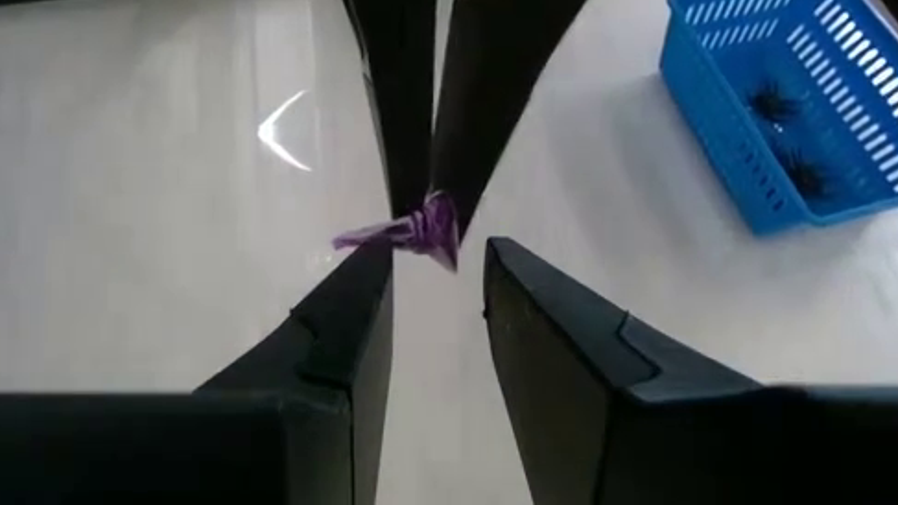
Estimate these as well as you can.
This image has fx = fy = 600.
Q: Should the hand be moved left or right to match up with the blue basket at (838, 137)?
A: Right
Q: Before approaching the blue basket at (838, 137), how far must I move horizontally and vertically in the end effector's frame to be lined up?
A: Right by 256 millimetres, down by 51 millimetres
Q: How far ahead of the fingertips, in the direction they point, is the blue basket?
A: 249 millimetres
